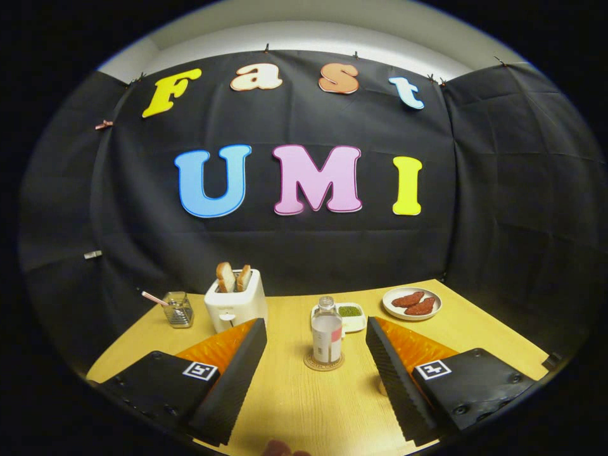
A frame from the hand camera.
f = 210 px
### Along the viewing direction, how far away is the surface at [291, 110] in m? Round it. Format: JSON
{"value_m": 0.76}

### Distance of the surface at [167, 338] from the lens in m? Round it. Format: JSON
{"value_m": 0.41}

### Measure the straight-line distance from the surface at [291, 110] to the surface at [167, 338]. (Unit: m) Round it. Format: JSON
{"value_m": 1.05}

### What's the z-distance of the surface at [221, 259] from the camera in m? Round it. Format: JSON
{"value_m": 0.75}

